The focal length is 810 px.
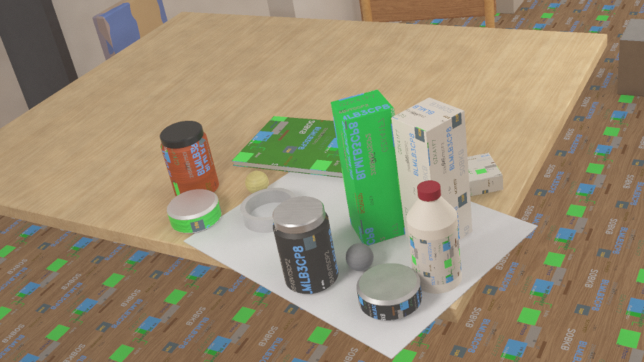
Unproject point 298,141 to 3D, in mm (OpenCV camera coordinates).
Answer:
(-43, -73, 1476)

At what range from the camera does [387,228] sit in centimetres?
118.9

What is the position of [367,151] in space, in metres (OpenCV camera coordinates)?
(0.063, -0.040, 1.116)

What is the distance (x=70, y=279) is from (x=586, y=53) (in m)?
1.88

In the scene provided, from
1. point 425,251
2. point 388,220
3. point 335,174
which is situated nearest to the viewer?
point 425,251

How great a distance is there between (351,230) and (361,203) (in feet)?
0.30

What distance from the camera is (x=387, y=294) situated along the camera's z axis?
1044mm

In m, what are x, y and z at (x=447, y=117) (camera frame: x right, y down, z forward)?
(0.167, -0.084, 1.069)

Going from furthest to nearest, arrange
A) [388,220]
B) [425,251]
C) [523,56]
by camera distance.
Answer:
[523,56], [388,220], [425,251]

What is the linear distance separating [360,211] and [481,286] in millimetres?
1327

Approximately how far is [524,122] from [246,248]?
556 millimetres

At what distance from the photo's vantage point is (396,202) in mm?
1171

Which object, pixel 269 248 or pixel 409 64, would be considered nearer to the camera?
pixel 269 248

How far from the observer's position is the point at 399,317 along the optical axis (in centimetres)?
104.5

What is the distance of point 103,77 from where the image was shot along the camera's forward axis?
1.91 metres

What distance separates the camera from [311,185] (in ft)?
4.47

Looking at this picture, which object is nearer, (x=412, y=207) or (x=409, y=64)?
(x=412, y=207)

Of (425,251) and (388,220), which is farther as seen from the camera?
(388,220)

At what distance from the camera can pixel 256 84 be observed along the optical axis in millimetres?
1744

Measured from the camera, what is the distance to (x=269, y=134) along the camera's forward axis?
1.51m

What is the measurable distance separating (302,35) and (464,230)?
0.92m

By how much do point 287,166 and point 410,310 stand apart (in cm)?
44.4

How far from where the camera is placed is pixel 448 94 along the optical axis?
1568 millimetres
